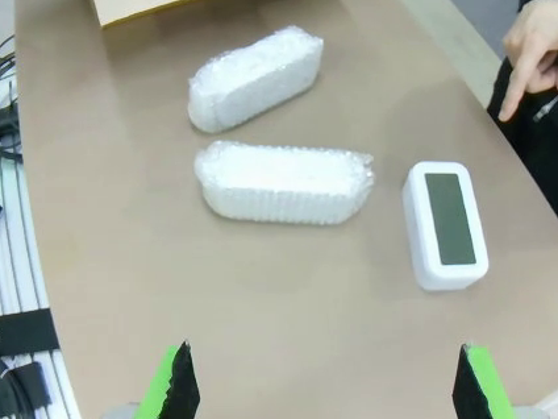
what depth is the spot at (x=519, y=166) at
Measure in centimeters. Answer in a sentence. The camera sees the spot at (x=519, y=166) at a depth of 57.2cm.
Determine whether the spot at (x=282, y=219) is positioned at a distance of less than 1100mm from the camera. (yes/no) yes
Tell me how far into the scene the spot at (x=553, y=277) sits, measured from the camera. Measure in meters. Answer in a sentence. The distance between the lens and the spot at (x=553, y=277) is 0.503m.
